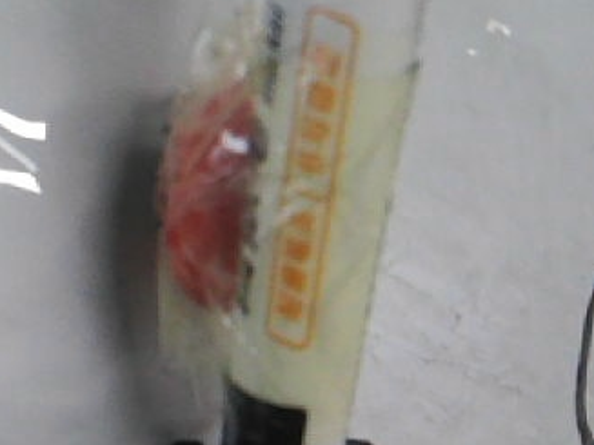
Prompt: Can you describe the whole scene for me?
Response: A blurry close-up shows a pale yellowish, partly clear item that looks like packaging, with orange writing on it and something red under shiny clear plastic at its left side. It is in front of a light grey surface with a few bright white marks. Something black shows at the bottom, and a thin dark line like a cable runs along the right edge.

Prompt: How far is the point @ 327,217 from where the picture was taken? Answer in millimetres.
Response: ~82 mm

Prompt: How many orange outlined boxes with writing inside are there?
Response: One

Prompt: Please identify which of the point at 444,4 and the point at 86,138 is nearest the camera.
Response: the point at 86,138

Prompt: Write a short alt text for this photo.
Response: Blurry clear package with orange print on a grey surface

